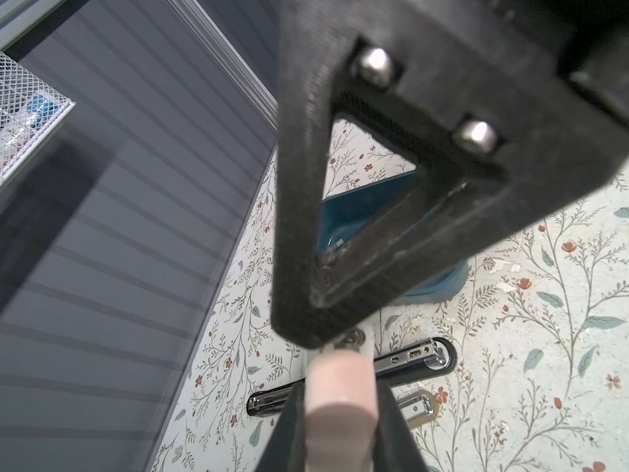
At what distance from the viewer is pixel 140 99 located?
58.2 cm

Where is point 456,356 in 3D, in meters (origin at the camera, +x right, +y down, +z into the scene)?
(0.155, 0.123, 0.287)

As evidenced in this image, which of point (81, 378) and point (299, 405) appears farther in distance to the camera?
point (81, 378)

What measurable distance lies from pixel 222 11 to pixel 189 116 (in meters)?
0.234

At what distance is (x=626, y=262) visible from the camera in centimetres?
23.8

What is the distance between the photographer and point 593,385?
0.708 ft

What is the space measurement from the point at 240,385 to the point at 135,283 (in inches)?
10.64

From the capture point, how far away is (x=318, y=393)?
0.252ft

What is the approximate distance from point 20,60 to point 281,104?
0.631 m

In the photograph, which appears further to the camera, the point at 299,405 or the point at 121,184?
the point at 121,184

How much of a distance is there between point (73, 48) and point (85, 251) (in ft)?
1.045

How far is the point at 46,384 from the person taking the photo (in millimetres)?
448

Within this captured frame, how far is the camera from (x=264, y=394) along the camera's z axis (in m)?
0.389

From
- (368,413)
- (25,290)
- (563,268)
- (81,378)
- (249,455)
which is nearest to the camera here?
(368,413)

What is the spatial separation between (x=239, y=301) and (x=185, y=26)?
0.595 metres

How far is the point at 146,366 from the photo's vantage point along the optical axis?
0.549 metres

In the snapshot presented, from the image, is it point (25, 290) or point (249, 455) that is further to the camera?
point (25, 290)

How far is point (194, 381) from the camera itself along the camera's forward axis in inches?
20.96

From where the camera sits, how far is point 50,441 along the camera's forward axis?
44.6 centimetres

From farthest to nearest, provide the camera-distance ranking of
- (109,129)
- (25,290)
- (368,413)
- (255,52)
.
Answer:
(255,52) > (109,129) > (25,290) > (368,413)

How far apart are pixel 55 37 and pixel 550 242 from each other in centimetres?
76.9

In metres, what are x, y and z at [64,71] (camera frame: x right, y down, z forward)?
(-0.405, -0.251, 0.497)

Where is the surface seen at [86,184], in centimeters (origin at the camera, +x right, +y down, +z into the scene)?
(-38.1, -8.1, 50.6)
